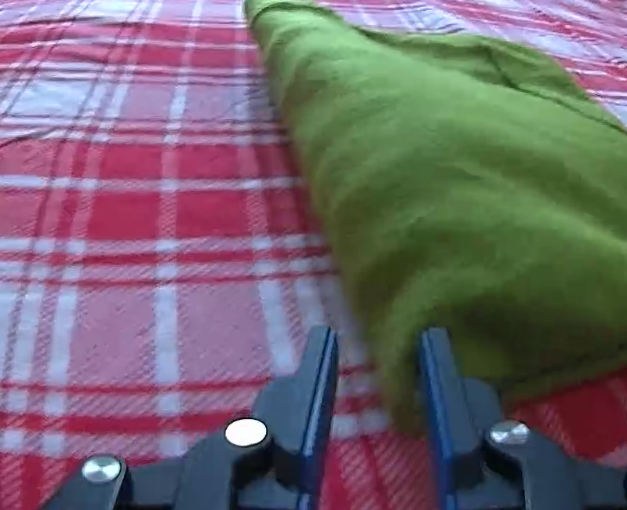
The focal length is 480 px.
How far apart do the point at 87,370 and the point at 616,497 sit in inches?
5.74

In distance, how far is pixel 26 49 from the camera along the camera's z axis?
0.295 m

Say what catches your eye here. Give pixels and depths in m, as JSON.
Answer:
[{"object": "red-and-white plaid cover", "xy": [74, 173], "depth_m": 0.207}]

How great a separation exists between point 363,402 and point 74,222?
13.6 cm

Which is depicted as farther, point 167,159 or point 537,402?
point 167,159

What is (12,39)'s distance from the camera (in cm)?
30.6

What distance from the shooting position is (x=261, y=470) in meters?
0.078

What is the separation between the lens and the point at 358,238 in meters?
0.156

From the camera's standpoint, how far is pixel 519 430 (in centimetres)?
7.5

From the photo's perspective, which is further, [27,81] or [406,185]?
[27,81]

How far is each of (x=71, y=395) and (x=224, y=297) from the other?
0.065m

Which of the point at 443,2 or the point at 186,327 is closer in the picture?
the point at 186,327

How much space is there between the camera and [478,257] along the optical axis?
5.19 inches

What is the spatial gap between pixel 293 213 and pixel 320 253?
0.027 meters

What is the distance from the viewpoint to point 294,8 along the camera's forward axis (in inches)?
10.70

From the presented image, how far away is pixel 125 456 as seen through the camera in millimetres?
124

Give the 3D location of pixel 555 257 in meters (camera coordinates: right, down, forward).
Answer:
(0.071, 0.002, 0.130)

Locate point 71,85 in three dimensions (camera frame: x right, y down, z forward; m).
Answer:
(-0.159, -0.104, 0.268)
